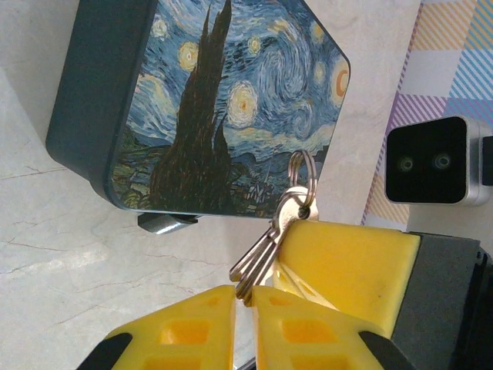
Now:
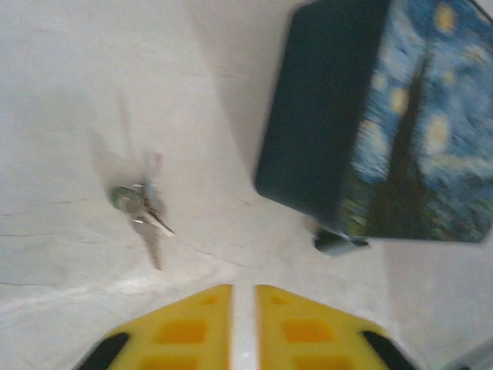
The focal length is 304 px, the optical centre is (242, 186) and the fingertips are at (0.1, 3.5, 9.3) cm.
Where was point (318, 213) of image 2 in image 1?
[96, 181]
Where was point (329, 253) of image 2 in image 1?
[155, 231]
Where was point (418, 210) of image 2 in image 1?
[227, 184]
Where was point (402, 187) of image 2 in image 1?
[199, 157]
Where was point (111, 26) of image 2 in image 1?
out of view
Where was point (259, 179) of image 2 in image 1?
[50, 142]
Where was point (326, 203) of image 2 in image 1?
[99, 168]
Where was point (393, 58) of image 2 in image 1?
[178, 3]
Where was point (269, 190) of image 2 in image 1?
[59, 155]
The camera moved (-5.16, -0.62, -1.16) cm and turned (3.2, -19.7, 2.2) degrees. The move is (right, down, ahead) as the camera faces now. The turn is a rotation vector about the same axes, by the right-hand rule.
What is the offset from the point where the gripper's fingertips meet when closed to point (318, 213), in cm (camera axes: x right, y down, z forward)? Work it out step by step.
Match in image 1: (96, 181)
Lens distortion: small
With the camera's turn undone = (96, 181) rotated by (-3.2, 19.7, -2.2) degrees = (210, 201)
Parallax in x = 210 - 318 = -108 px
Pixels from centre = 210 - 242 = -32 px
Depth = (focal length * move right - pixels from centre * move ahead) / parallax = (304 * (-5.16) - (-32) * (-1.16)) / (-108) = (-1568.64 - 37.12) / (-108) = -1605.76 / (-108) = 14.9 cm
Right of the camera = (x - centre x) * depth / focal length = (318 - 242) * 14.9 / 304 = 3.7 cm
Down from the camera = (y - centre y) * depth / focal length = (213 - 186) * 14.9 / 304 = 1.3 cm
Offset = (right, down, depth) - fingertips = (3.7, 1.3, 14.9) - (0.1, 3.5, 9.3) = (3.6, -2.2, 5.6) cm
Would the fingertips close on that exact spot? no
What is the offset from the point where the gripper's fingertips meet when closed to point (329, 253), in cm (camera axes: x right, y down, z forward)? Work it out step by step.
Match in image 1: (155, 231)
Lens distortion: small
With the camera's turn undone = (155, 231) rotated by (-3.2, 19.7, -2.2) degrees = (264, 248)
Parallax in x = 264 - 329 = -65 px
Pixels from centre = 264 - 242 = 22 px
Depth = (focal length * move right - pixels from centre * move ahead) / parallax = (304 * (-5.16) - 22 * (-1.16)) / (-65) = (-1568.64 - (-25.52)) / (-65) = -1543.12 / (-65) = 23.7 cm
Right of the camera = (x - centre x) * depth / focal length = (329 - 242) * 23.7 / 304 = 6.8 cm
Down from the camera = (y - centre y) * depth / focal length = (253 - 186) * 23.7 / 304 = 5.2 cm
Offset = (right, down, depth) - fingertips = (6.8, 5.2, 23.7) - (0.1, 3.5, 9.3) = (6.7, 1.7, 14.4) cm
Would the fingertips close on that exact spot? no
